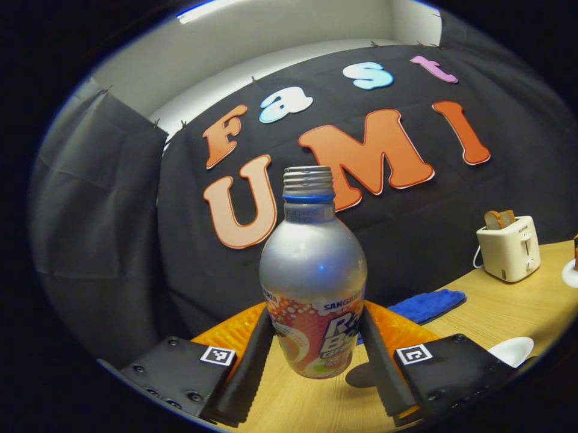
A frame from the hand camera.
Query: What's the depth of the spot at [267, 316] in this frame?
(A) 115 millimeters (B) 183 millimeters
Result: (A)
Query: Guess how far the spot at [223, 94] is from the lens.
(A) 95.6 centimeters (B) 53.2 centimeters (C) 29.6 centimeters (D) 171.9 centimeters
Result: (A)
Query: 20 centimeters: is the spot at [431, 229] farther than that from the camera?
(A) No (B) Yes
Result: (B)
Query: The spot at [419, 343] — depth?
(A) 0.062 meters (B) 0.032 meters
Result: (A)
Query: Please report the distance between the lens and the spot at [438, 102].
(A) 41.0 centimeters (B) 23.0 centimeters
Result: (A)
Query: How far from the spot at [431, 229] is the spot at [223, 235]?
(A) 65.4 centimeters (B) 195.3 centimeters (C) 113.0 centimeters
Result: (A)
